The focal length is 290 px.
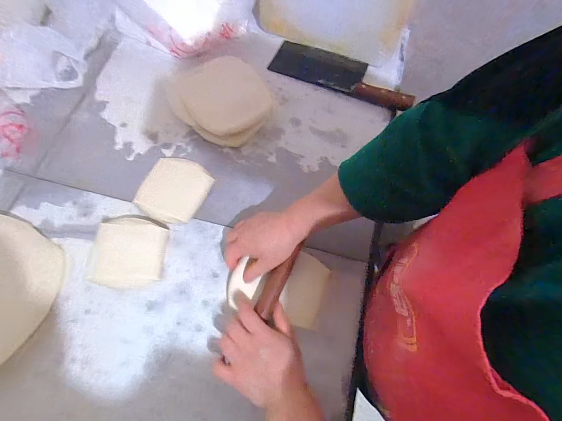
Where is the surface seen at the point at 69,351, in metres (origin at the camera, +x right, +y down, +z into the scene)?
(-0.298, 0.198, 0.401)

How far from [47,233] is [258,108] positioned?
420 mm

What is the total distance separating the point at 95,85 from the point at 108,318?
1.506 ft

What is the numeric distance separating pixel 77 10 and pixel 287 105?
1.588ft

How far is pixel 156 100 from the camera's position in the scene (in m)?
0.54

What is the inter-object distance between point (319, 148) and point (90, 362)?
486 millimetres

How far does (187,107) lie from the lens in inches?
20.82

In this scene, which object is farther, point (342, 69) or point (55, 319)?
point (342, 69)

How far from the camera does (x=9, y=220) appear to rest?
1.484ft

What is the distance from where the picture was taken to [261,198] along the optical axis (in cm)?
49.1

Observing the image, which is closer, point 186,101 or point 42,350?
point 42,350

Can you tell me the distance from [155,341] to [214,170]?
0.931ft

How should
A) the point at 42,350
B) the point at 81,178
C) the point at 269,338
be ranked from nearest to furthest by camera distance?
the point at 269,338
the point at 42,350
the point at 81,178

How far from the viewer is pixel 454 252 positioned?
0.719 feet

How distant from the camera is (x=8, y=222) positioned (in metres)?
0.45

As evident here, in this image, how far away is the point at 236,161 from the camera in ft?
1.69

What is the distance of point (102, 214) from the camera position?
477mm

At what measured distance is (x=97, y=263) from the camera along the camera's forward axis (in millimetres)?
413

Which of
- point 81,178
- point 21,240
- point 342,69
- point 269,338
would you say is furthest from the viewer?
point 342,69

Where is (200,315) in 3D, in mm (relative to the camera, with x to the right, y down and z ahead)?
(-119, 156, 423)

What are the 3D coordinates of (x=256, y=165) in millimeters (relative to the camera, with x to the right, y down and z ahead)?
(-44, -82, 516)

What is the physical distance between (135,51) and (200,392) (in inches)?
26.06

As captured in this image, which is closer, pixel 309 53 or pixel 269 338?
pixel 269 338
